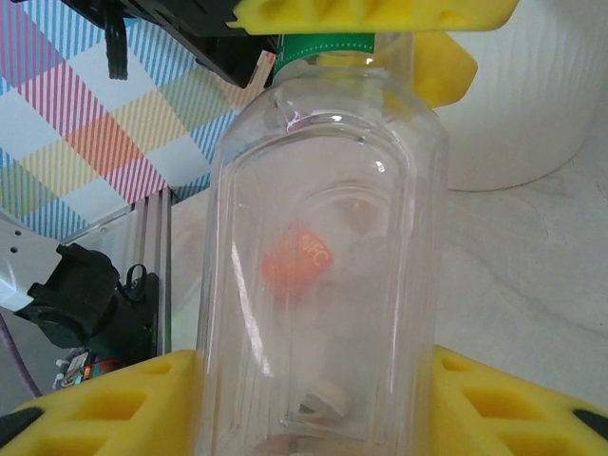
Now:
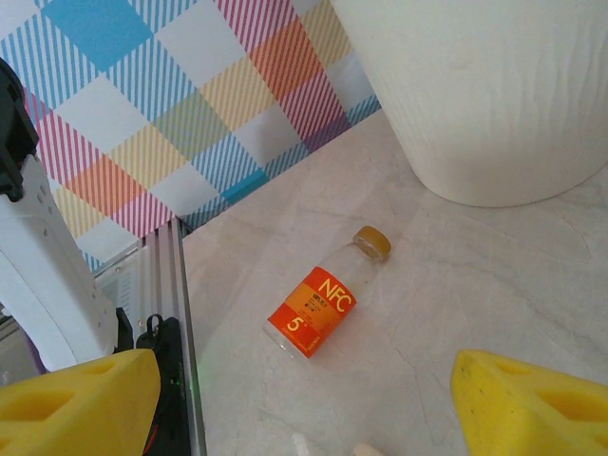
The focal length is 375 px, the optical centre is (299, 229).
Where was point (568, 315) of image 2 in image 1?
[523, 282]
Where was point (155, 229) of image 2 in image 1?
[145, 196]
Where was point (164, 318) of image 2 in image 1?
[147, 271]
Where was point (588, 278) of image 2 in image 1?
[544, 252]
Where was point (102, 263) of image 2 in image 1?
[88, 224]
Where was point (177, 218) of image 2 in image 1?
[168, 188]
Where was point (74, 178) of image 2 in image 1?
[75, 131]
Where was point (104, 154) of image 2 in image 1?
[107, 112]
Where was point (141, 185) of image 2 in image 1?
[138, 149]
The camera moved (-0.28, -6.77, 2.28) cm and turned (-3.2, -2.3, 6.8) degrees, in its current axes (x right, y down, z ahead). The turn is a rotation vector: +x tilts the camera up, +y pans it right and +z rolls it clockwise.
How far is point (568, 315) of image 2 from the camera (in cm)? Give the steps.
Match in image 1: (523, 282)
Lens distortion: small
With the camera's turn undone = (523, 282) rotated by (3.2, 2.3, -6.8) degrees = (546, 234)
Parallax in y = 234 − 315 = -81 px
Pixels from centre = 234 − 229 = 5 px
Depth = (focal length × move down − pixels from centre × move ahead) / parallax = (375 × (-6.77) − 5 × 2.28) / (-81) = (-2538.75 − 11.4) / (-81) = -2550.15 / (-81) = 31.5 cm
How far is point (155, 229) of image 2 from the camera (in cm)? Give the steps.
Match in image 1: (145, 196)
Lens distortion: small
With the camera's turn undone = (145, 196) rotated by (3.2, 2.3, -6.8) degrees = (158, 193)
Parallax in y = 193 − 229 = -36 px
Pixels from centre = 193 − 229 = -36 px
Depth = (focal length × move down − pixels from centre × move ahead) / parallax = (375 × (-6.77) − (-36) × 2.28) / (-36) = (-2538.75 − (-82.08)) / (-36) = -2456.67 / (-36) = 68.2 cm
